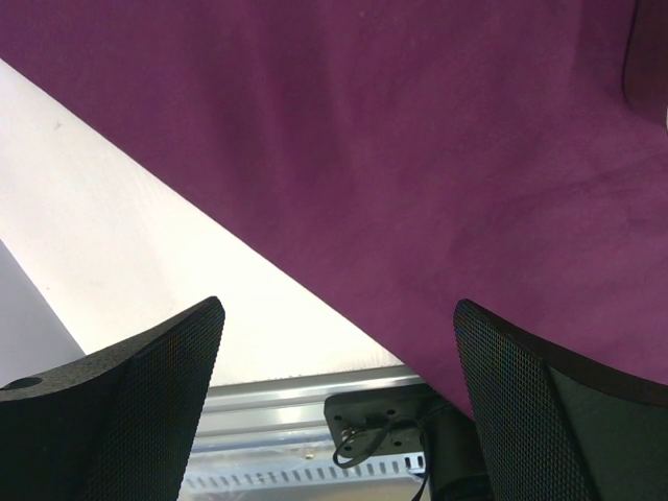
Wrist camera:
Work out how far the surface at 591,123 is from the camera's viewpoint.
0.198 m
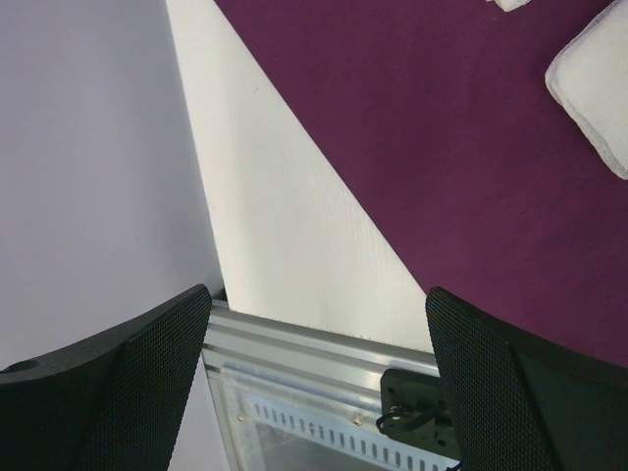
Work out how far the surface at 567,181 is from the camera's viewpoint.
0.207 m
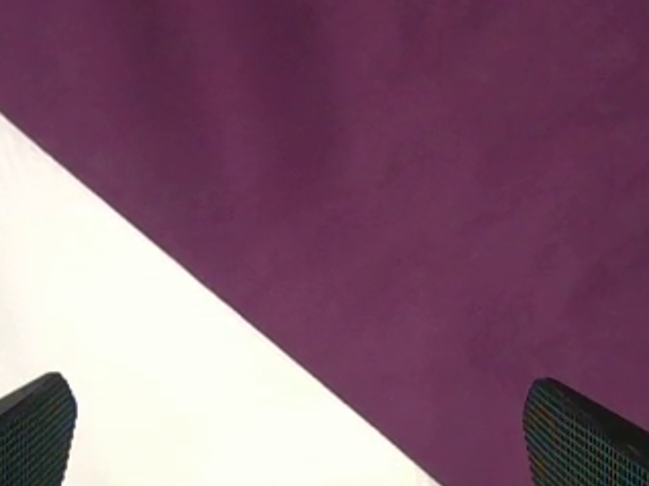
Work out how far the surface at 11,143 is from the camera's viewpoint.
0.236 m
